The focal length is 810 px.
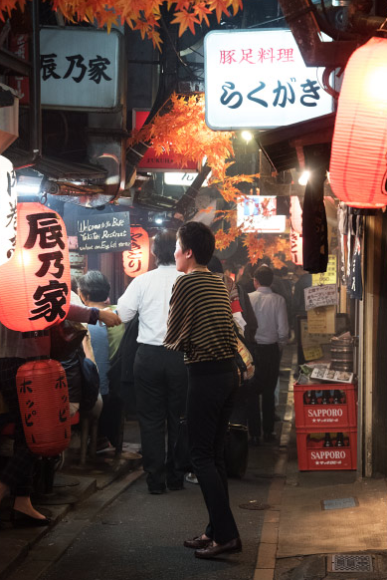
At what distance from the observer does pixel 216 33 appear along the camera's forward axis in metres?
11.5

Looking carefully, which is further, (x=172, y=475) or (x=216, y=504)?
(x=172, y=475)

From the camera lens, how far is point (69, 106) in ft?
42.8

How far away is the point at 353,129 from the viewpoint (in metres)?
5.01

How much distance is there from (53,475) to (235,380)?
3076mm

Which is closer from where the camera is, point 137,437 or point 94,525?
point 94,525

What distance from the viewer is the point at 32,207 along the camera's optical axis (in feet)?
28.2

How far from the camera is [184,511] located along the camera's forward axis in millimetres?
9606

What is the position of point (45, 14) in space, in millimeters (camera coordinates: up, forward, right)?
(4837, 14229, -2606)

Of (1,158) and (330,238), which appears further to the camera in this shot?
(330,238)

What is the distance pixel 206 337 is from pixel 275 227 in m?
24.3

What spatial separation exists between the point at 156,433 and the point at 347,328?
5.78m

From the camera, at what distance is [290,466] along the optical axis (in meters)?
12.4

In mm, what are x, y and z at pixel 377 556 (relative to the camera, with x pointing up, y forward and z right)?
(-2436, 7405, 1685)

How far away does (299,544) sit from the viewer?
8.12 meters

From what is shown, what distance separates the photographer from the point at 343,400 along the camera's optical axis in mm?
11571

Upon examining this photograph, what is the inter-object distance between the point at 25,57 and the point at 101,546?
6300 millimetres

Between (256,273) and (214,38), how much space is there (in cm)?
562

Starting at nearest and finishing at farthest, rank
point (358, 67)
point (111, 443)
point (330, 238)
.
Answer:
point (358, 67), point (111, 443), point (330, 238)

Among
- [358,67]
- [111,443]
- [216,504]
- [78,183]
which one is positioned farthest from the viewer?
[78,183]

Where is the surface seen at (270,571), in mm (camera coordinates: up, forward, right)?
(-2582, 7431, 704)

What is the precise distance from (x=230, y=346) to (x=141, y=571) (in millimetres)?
2268

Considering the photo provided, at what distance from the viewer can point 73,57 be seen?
13.1 meters
